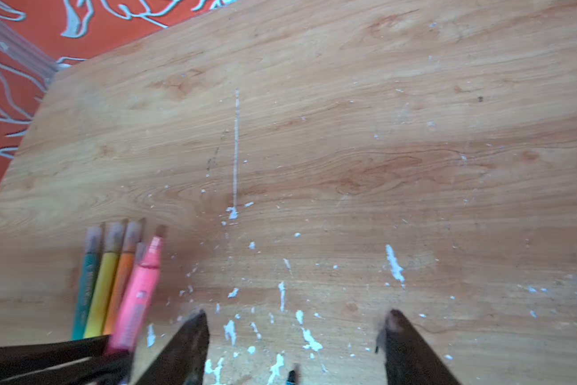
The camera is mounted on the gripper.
Question: Swinging the camera to the left, is the pink pen near (147,270) lost from view earlier or later than the middle of the current shot?
Answer: later

Question: Suppose a half-photo thumbnail must exclude the yellow pen near (114,229). Which half, right or left, should it show?
Answer: right

